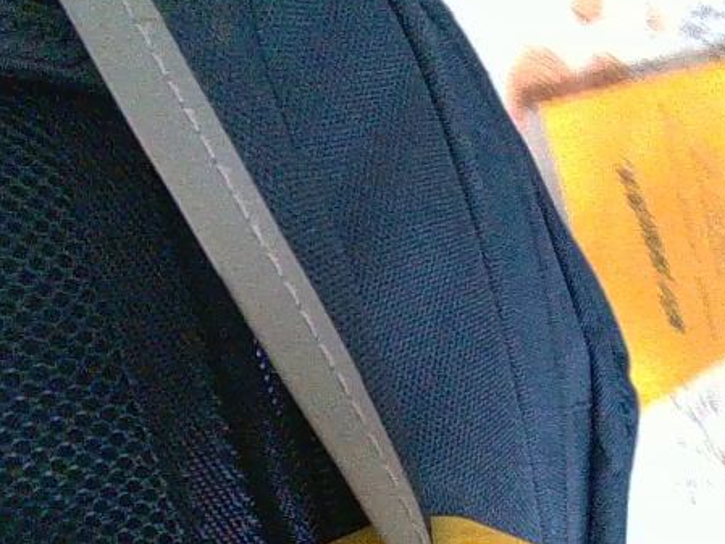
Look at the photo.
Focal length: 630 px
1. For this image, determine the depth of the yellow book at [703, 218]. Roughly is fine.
About 29 cm.
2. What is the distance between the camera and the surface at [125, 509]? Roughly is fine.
About 10 cm.
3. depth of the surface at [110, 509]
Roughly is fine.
About 10 cm.
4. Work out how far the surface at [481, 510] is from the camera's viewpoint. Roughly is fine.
About 10 cm.
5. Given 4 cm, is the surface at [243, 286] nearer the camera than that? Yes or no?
No.
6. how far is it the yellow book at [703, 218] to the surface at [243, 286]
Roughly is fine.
About 28 cm.
